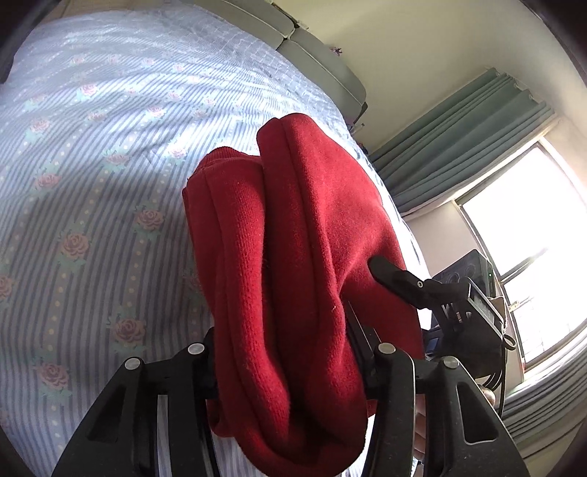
folded red sweater pixel = (294,264)
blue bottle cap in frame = NO.
straight-line distance the point at (161,112) to the point at (314,84) (m) = 1.394
the point at (281,170) to the point at (242,229) dist (m) = 0.033
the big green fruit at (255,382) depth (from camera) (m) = Big green fruit not visible.
